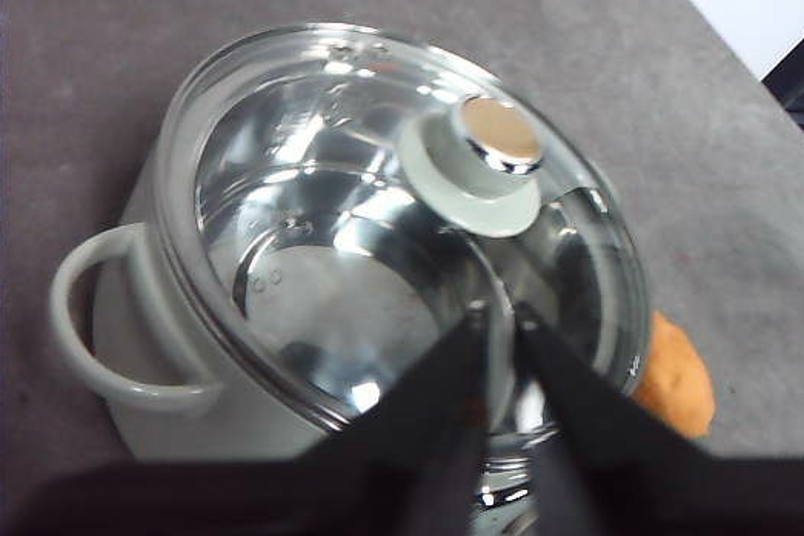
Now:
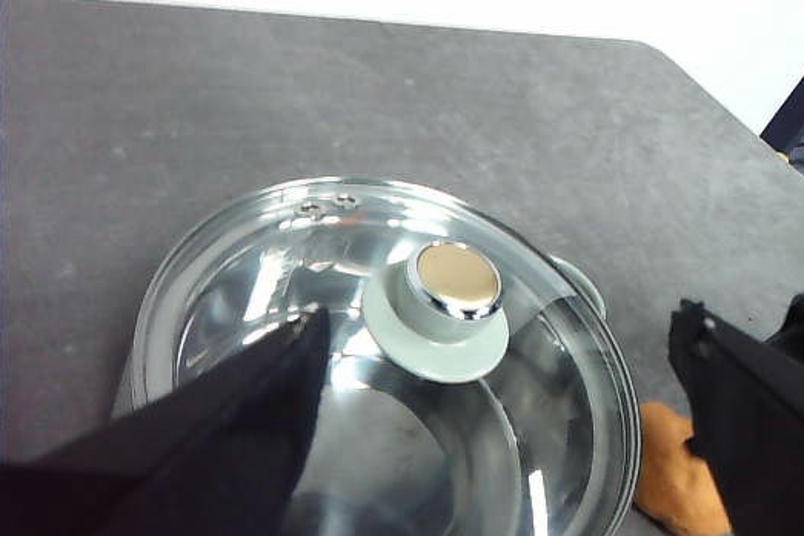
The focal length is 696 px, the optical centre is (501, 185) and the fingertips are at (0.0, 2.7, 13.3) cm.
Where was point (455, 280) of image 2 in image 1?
[497, 133]
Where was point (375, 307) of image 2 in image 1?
[411, 153]
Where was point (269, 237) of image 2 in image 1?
[300, 74]
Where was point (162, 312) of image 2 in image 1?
[189, 118]
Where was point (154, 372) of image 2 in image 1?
[178, 178]
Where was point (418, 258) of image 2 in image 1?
[463, 106]
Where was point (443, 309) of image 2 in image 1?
[483, 158]
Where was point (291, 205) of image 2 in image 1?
[324, 47]
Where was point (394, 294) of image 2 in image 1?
[432, 142]
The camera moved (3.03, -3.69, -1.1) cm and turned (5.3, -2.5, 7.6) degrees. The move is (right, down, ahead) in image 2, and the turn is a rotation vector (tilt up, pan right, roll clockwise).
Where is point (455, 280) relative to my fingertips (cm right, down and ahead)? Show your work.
Match in image 1: (497, 133)
Lens distortion: small
Corrected for the turn = (497, 133) rotated by (-5.3, 2.5, -7.6) degrees = (525, 196)
Parallax in y = 196 - 280 = -84 px
Pixels from centre = 196 - 185 = 11 px
Depth = (focal length * move down - pixels from centre * move ahead) / parallax = (696 * (-3.69) - 11 * (-1.1)) / (-84) = (-2568.24 - (-12.1)) / (-84) = -2556.14 / (-84) = 30.4 cm
Right of the camera = (x - centre x) * depth / focal length = (455 - 501) * 30.4 / 696 = -2.0 cm
Down from the camera = (y - centre y) * depth / focal length = (280 - 185) * 30.4 / 696 = 4.1 cm
Offset = (right, down, depth) - fingertips = (-2.0, 4.1, 30.4) - (0.0, 2.7, 13.3) = (-2.0, 1.4, 17.1) cm
If I closed now, would that point be between the fingertips? no
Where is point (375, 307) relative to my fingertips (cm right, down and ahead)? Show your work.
Match in image 1: (411, 153)
Lens distortion: small
Corrected for the turn = (411, 153) rotated by (-5.3, 2.5, -7.6) degrees = (442, 227)
Parallax in y = 227 - 307 = -80 px
Pixels from centre = 227 - 185 = 42 px
Depth = (focal length * move down - pixels from centre * move ahead) / parallax = (696 * (-3.69) - 42 * (-1.1)) / (-80) = (-2568.24 - (-46.2)) / (-80) = -2522.04 / (-80) = 31.5 cm
Right of the camera = (x - centre x) * depth / focal length = (375 - 501) * 31.5 / 696 = -5.7 cm
Down from the camera = (y - centre y) * depth / focal length = (307 - 185) * 31.5 / 696 = 5.5 cm
Offset = (right, down, depth) - fingertips = (-5.7, 5.5, 31.5) - (0.0, 2.7, 13.3) = (-5.7, 2.8, 18.2) cm
If I closed now, would that point be between the fingertips? no
